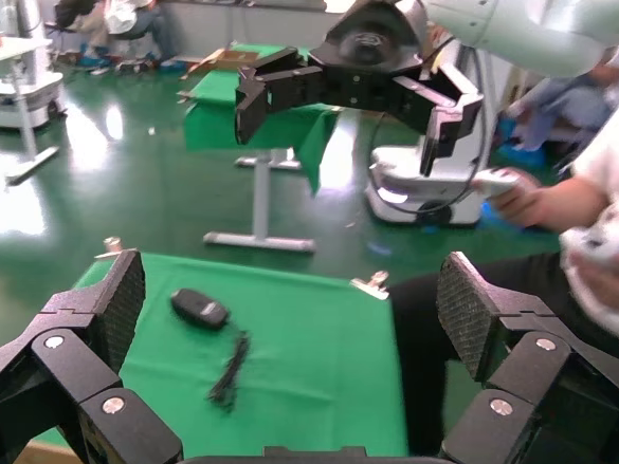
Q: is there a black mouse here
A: Yes
